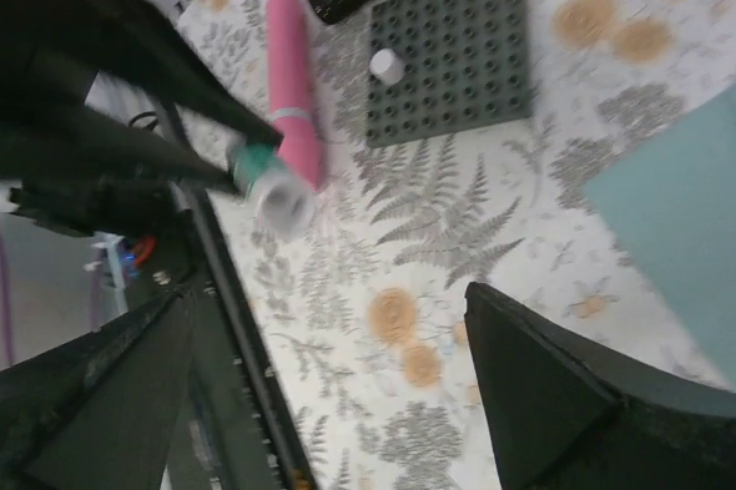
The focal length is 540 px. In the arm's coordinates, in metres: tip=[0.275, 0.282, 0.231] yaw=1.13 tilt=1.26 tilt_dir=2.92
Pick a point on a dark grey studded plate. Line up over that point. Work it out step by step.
Dark grey studded plate: pixel (450, 25)
Spot straight below the gripper: (546, 351)
Error right in the image ≈ -0.035 m
Error up in the image ≈ 0.241 m
Image right, in the arm's axes = (cos(yaw), sin(yaw)) = (cos(1.13), sin(1.13)) = (0.427, 0.904)
Image up, in the arm's axes = (-sin(yaw), cos(yaw)) = (-0.904, 0.427)
Move = error right * image right + error up * image up = -0.035 * (0.427, 0.904) + 0.241 * (-0.904, 0.427) = (-0.233, 0.071) m
Target = tip + move = (0.275, 0.282) + (-0.233, 0.071) = (0.042, 0.353) m
Length of the move = sqrt((-0.233)^2 + 0.071^2) = 0.244 m
Already lined up (within 0.02 m)? 0.244 >= 0.02, so no
